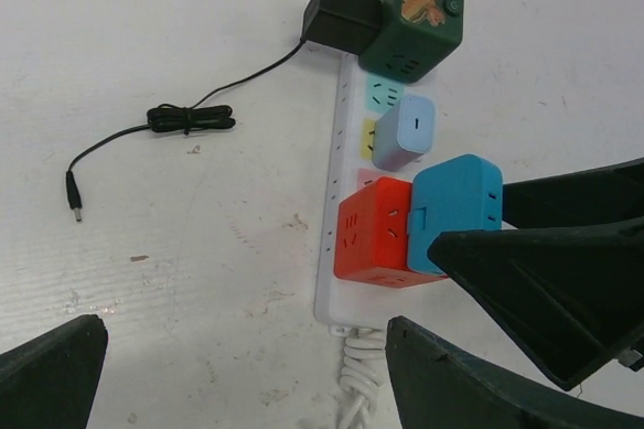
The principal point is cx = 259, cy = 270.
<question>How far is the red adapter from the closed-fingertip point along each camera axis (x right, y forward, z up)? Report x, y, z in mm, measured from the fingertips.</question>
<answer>[76, 156, 26]</answer>
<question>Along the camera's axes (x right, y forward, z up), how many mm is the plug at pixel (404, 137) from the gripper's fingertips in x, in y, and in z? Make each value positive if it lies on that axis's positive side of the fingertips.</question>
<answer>[106, 185, 111]</answer>
